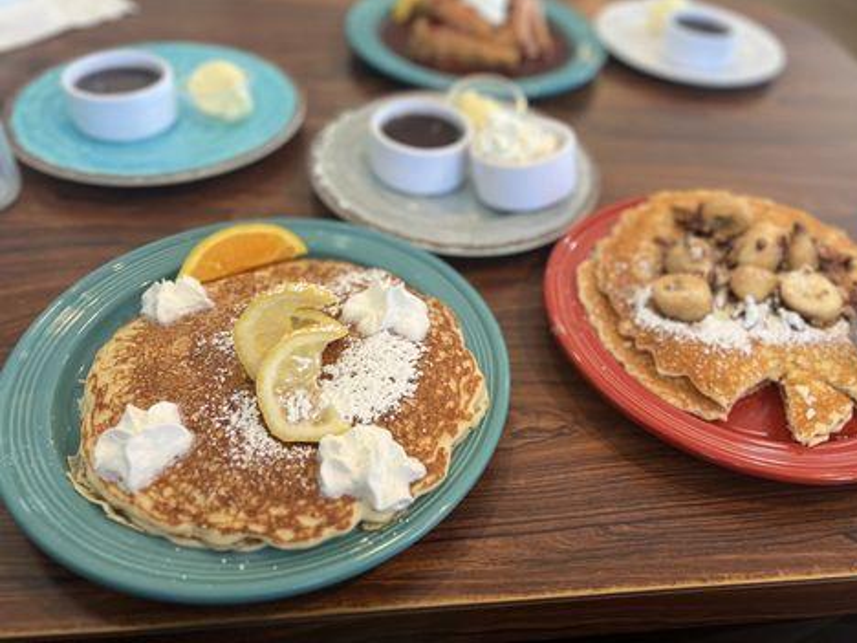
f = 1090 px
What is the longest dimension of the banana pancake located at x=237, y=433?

21.5 centimetres

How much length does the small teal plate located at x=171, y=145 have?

20.6 centimetres

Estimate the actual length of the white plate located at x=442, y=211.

17.9 centimetres

